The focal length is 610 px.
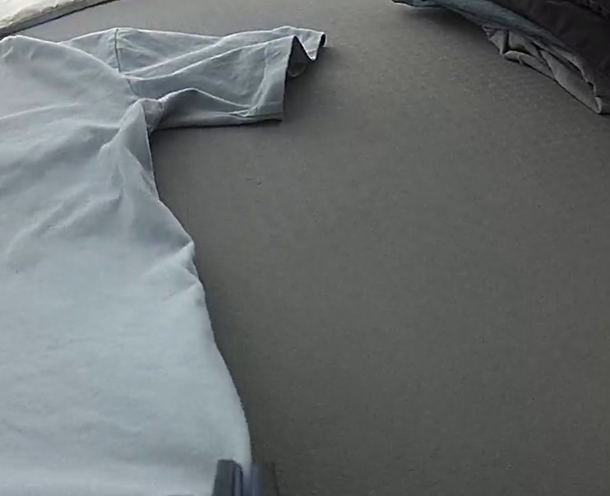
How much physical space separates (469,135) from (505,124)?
0.112 ft

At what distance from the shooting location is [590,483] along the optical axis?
0.239 m

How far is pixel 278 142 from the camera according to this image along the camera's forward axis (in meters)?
0.434

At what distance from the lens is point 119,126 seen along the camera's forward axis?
42.8cm

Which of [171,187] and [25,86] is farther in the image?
[25,86]

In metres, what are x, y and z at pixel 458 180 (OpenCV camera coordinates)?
(0.101, -0.045, 0.393)

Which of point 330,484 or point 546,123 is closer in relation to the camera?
point 330,484

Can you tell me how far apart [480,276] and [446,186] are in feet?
0.262

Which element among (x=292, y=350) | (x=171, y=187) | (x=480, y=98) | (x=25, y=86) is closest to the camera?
(x=292, y=350)

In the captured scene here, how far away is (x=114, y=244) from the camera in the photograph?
35.8 centimetres

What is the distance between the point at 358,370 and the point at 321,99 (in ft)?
0.836

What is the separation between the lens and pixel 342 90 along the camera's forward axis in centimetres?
48.3

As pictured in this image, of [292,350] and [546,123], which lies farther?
[546,123]

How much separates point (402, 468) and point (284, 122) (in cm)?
28.3

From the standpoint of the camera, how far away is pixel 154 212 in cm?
36.7

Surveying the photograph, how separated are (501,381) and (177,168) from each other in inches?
10.24

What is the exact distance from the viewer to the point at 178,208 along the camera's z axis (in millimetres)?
388

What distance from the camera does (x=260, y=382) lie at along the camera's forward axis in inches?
11.35

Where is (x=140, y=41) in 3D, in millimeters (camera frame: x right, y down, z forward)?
(-156, -205, 560)

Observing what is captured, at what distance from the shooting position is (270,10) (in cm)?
62.5

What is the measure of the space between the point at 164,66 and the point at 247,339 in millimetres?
311

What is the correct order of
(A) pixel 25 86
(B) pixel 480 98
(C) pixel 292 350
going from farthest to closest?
1. (A) pixel 25 86
2. (B) pixel 480 98
3. (C) pixel 292 350

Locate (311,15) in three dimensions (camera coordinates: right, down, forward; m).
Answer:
(0.010, -0.243, 0.607)
